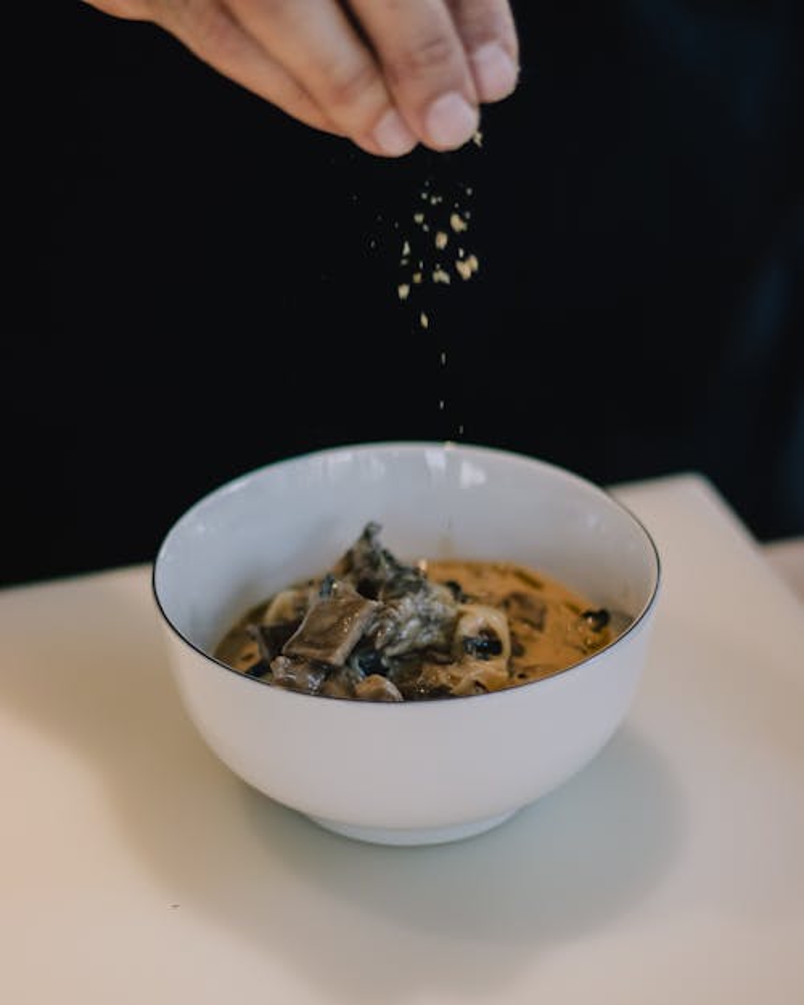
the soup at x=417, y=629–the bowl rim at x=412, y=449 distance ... 8.4 cm
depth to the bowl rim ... 62.6 cm
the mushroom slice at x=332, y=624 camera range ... 54.8 cm
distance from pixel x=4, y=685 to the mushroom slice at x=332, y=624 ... 12.9 cm
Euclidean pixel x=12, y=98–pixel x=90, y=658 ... 20.1 cm
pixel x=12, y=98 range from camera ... 67.2 cm
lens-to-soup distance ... 56.2 cm
